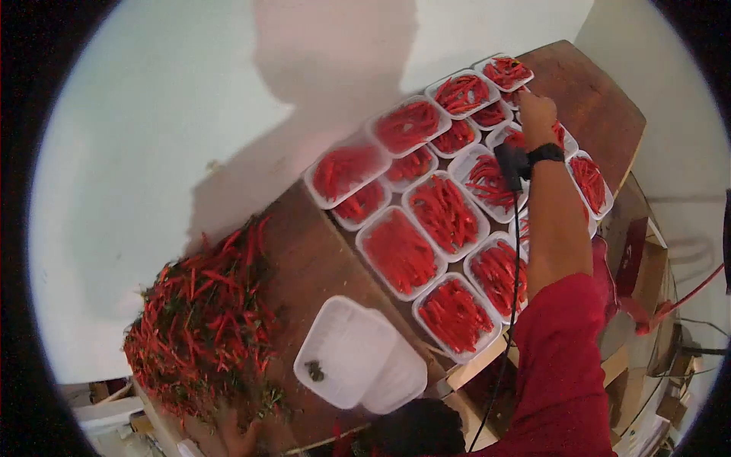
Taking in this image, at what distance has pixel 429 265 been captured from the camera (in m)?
0.34

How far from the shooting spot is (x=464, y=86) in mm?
347

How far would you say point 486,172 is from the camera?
0.36m

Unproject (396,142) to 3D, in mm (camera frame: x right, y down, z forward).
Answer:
(17, -157, 348)

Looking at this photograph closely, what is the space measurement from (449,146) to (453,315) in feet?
0.88

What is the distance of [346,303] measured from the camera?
0.25m

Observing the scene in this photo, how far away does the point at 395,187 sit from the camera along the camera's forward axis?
1.186ft

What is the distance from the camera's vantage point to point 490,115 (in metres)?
0.35

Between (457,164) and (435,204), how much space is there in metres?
0.08

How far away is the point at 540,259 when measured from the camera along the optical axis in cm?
20.9

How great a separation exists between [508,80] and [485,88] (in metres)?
0.07

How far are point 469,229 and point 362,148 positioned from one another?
0.21 metres

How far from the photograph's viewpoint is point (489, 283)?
324mm

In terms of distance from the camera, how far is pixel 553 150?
22.6 cm

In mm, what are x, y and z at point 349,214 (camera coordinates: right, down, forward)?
(-59, -43, 367)

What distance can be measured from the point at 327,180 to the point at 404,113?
169 millimetres

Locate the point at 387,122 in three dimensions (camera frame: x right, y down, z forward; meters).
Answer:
(0.002, -0.196, 0.348)
